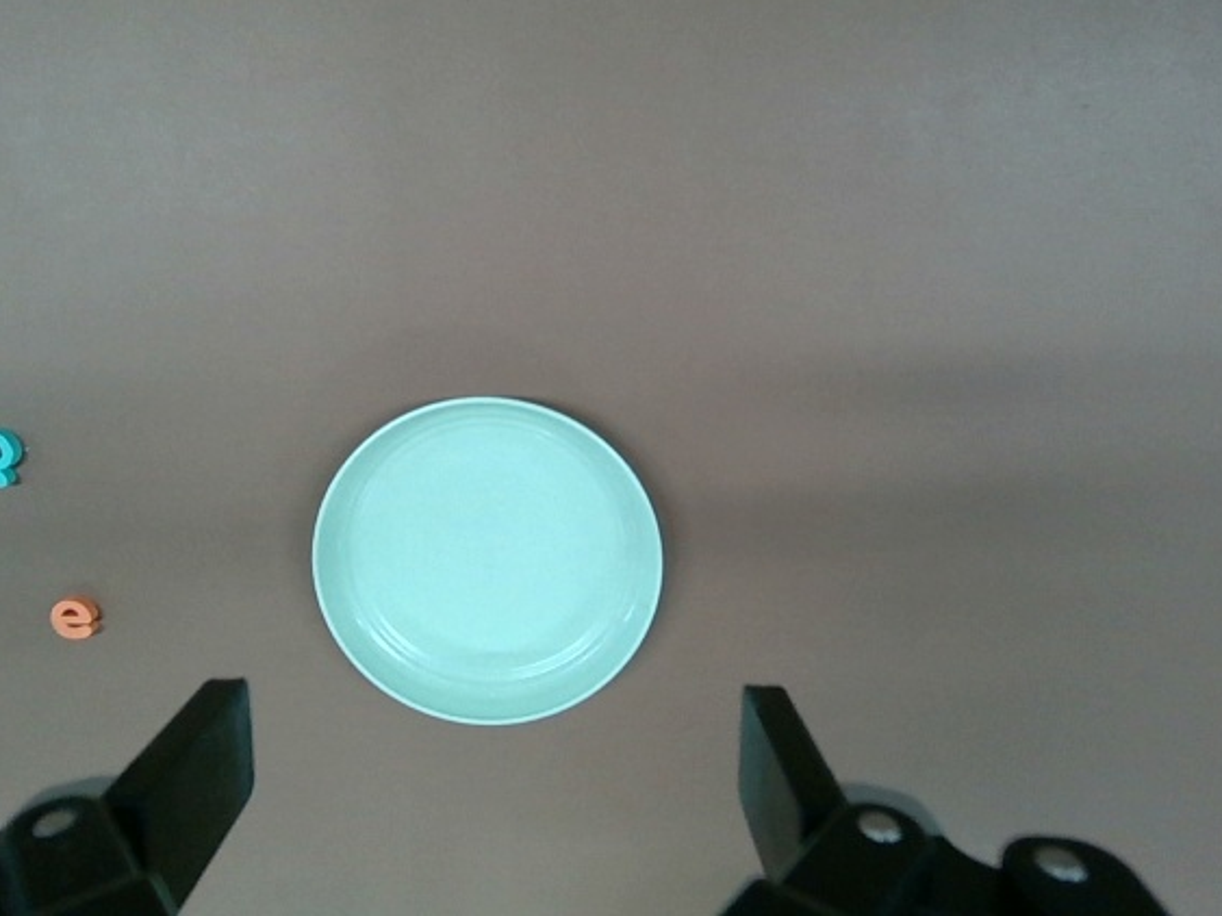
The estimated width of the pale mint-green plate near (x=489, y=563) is 20 cm.
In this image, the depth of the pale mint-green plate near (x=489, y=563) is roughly 50 cm.
